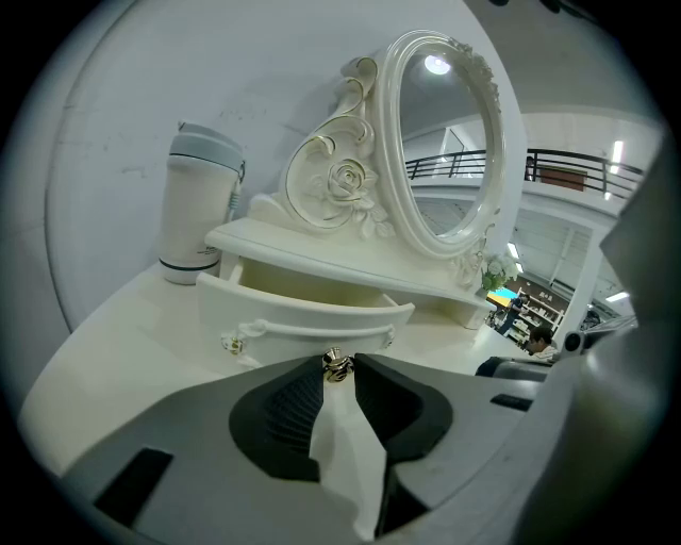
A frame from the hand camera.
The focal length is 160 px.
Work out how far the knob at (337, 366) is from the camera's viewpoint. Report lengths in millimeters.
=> about 104 mm
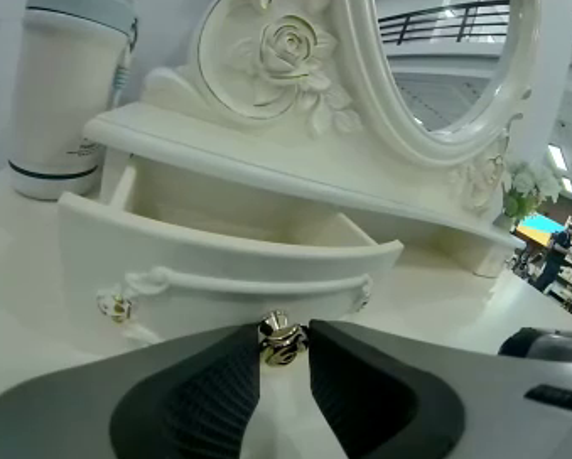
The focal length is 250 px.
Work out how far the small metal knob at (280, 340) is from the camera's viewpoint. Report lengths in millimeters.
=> about 112 mm
